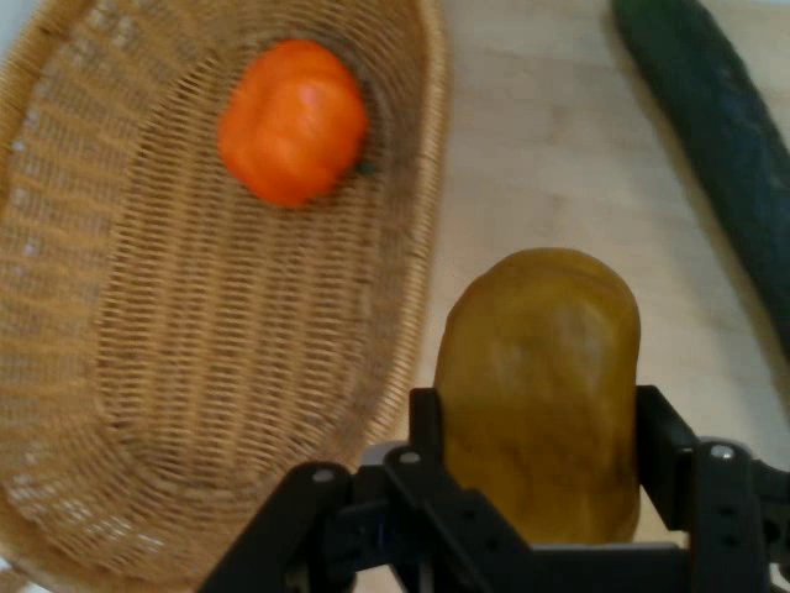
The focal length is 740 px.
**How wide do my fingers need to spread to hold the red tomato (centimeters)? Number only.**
7

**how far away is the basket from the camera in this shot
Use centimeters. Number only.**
41

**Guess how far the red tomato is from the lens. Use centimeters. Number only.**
35

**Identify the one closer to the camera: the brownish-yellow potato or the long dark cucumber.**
brownish-yellow potato

